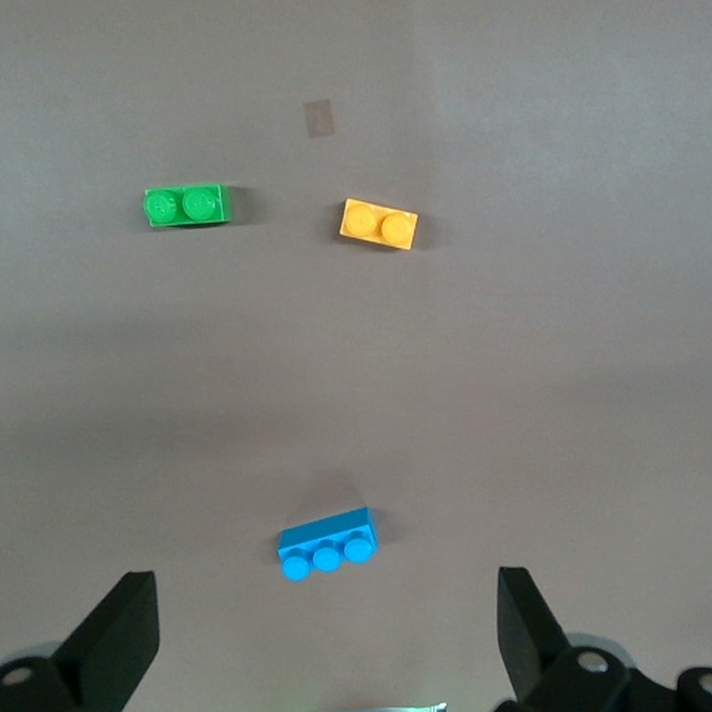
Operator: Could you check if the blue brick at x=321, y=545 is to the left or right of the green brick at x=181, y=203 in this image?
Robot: Right
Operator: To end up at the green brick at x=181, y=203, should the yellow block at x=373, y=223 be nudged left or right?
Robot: Left
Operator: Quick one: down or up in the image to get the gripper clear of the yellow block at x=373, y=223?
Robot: Down
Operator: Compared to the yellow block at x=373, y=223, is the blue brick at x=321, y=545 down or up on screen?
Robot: Down
